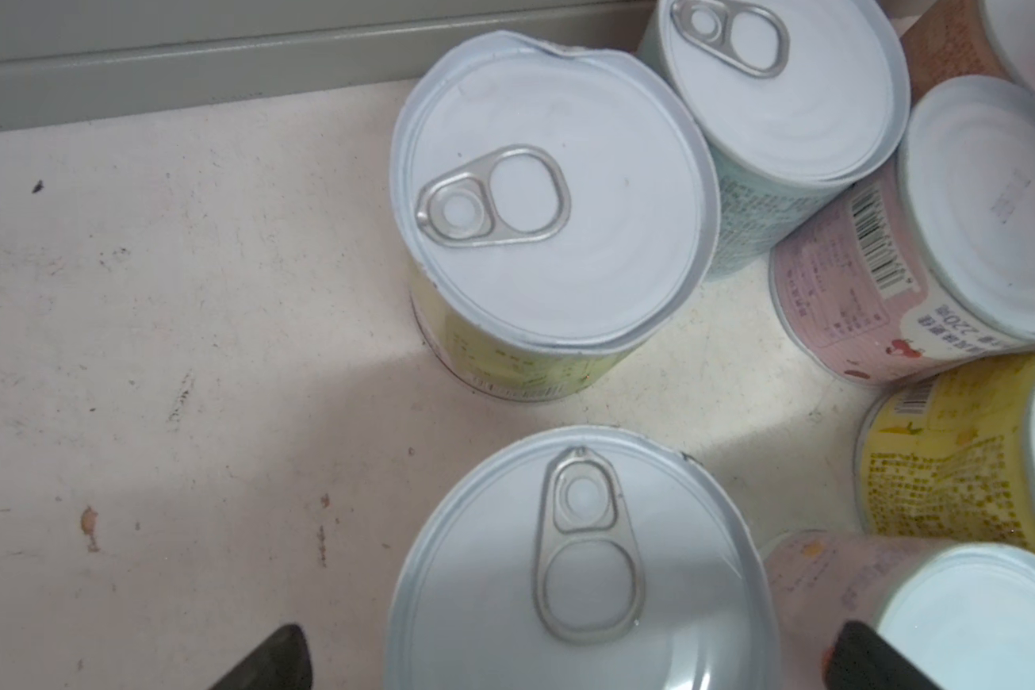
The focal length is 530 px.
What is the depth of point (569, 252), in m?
0.118
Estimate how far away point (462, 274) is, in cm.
11.1
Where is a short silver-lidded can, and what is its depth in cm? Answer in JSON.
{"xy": [582, 662], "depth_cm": 9.8}
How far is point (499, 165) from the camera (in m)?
0.118
